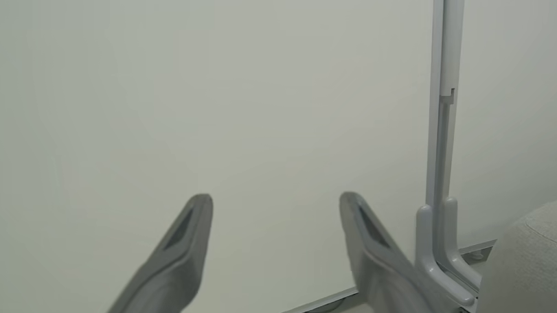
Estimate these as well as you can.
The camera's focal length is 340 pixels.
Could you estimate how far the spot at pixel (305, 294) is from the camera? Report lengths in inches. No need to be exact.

29

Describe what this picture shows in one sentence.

Two grey gripper fingers point toward a large, plain pale panel, with a grey vertical post with curved pieces at its base on the right and a light-coloured rounded object in the lower right corner.

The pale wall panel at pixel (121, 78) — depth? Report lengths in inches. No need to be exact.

20

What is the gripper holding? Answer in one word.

Nothing

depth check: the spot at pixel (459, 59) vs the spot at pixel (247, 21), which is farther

spot at pixel (459, 59)

